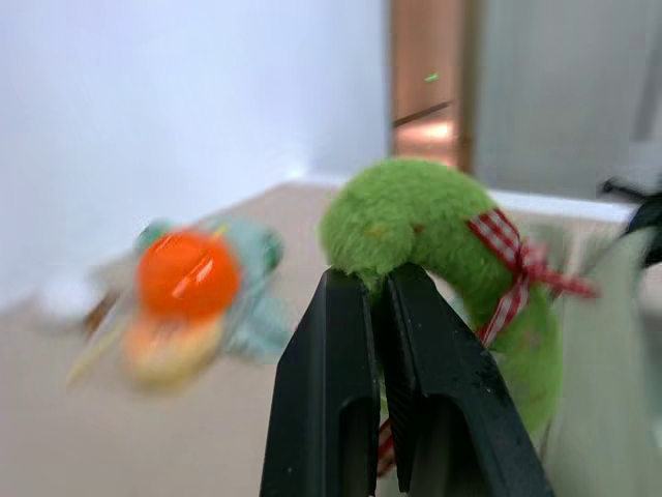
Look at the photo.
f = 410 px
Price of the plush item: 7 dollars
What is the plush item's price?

7 dollars

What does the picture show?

A dark gripper holds a fuzzy green plush item with a red-and-white checked ribbon, with blurry colorful objects on a pale surface behind it.

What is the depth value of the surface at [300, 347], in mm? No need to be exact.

~67 mm.

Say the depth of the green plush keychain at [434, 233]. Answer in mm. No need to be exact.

~94 mm.

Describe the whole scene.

A black gripper holds up a curved, fuzzy green plush item tied with a checked ribbon. Behind it to the left, a blurry cluster of orange, yellow and pale teal objects sits on a beige surface. Pale walls and a brown panel are in the background.

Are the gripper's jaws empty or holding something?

Holding something

